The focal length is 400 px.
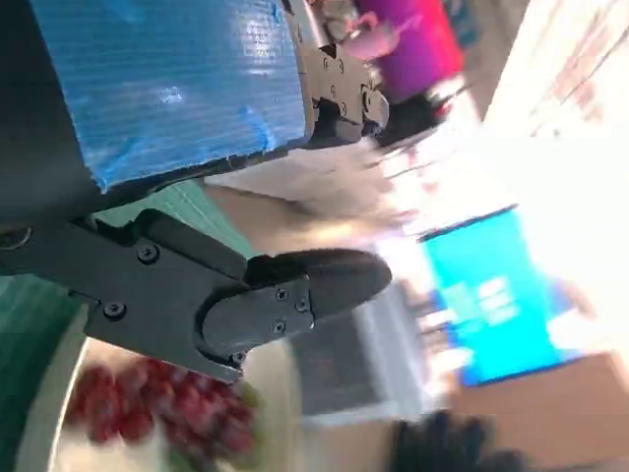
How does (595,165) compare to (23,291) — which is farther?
(595,165)

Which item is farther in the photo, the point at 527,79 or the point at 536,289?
the point at 527,79

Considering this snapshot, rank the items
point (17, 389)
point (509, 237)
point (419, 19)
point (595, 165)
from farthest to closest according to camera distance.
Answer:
point (595, 165) > point (419, 19) > point (509, 237) > point (17, 389)

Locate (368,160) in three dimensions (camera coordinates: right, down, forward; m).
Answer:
(0.279, -0.392, 2.063)

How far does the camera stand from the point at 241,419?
283mm

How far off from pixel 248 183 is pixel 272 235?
351 mm

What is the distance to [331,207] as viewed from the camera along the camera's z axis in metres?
2.92

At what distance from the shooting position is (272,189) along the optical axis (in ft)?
7.52

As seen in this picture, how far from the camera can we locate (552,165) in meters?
3.98

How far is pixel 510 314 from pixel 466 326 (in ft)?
0.45

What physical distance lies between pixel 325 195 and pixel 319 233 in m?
0.47

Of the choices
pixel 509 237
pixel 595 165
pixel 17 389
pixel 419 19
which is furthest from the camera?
pixel 595 165

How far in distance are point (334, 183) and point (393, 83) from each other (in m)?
0.76

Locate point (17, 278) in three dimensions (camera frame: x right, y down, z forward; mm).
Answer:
(-174, 25, 232)

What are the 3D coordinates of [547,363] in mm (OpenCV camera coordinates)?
(735, 403, 1241)

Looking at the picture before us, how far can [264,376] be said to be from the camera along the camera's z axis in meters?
0.38

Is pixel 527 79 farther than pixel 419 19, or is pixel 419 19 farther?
pixel 527 79

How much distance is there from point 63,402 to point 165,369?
0.07 m

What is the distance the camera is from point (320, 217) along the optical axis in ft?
10.39

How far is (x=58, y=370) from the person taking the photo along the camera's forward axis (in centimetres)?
20.3

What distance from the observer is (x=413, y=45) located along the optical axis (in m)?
1.66

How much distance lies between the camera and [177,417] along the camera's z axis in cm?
27.0

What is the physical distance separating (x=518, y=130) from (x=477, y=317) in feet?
11.94
